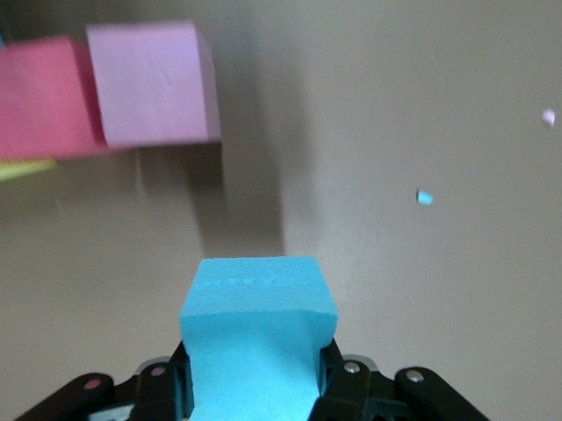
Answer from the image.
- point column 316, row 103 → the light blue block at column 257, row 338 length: 0.182 m
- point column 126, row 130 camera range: 0.193 m
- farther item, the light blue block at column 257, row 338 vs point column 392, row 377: point column 392, row 377
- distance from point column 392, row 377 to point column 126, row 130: 0.283 m
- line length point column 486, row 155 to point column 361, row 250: 0.119 m
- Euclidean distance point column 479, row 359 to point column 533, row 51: 0.248 m
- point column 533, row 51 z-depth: 0.243 m
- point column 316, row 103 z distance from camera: 0.250 m
